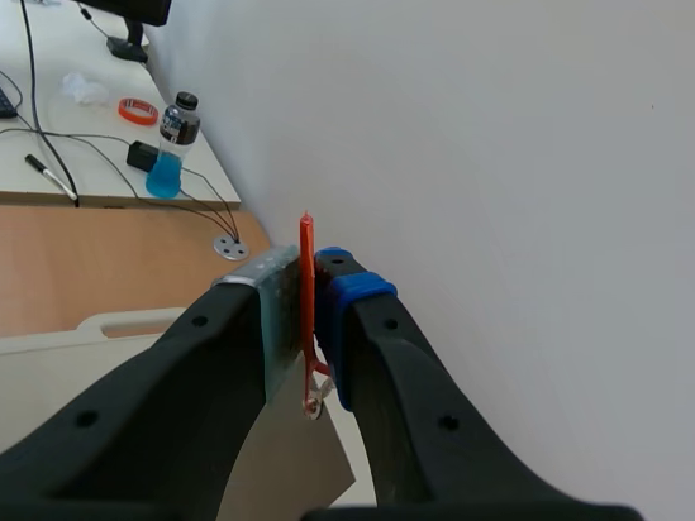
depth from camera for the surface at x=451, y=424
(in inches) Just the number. 3
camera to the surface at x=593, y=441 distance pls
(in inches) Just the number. 23
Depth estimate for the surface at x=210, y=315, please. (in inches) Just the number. 4
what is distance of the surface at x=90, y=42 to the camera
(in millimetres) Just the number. 1409
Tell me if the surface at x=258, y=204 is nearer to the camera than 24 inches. no
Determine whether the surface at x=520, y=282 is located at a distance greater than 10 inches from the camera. yes
